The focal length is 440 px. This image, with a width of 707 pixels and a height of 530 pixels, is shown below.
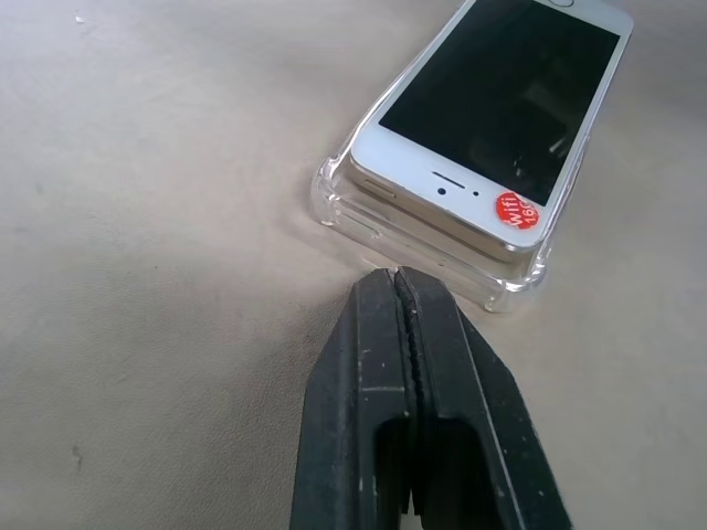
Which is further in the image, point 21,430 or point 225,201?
point 225,201

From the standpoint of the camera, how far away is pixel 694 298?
0.113 m

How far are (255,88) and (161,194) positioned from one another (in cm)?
4.6

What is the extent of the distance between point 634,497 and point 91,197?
13.8 cm

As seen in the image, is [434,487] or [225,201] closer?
[434,487]

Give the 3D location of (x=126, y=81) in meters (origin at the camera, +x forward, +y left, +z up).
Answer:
(0.127, 0.067, 0.055)

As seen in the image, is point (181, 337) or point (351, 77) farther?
point (351, 77)

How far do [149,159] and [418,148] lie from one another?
0.232ft

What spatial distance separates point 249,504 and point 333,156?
0.284 feet

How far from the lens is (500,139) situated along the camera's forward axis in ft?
0.395

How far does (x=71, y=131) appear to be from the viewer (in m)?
0.114

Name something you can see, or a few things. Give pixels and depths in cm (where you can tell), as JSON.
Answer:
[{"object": "white smartphone", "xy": [497, 101], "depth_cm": 12.8}, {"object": "round red sticker", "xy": [517, 209], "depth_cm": 10.9}, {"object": "clear plastic phone case", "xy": [365, 229]}]

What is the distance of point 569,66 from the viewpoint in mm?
139

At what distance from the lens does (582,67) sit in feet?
0.459

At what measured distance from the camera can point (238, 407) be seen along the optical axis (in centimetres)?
8.7

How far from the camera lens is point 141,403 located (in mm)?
85

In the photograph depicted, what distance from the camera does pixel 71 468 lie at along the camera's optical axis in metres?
0.080

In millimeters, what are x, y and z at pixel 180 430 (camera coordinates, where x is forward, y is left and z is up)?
(84, 33, -32)
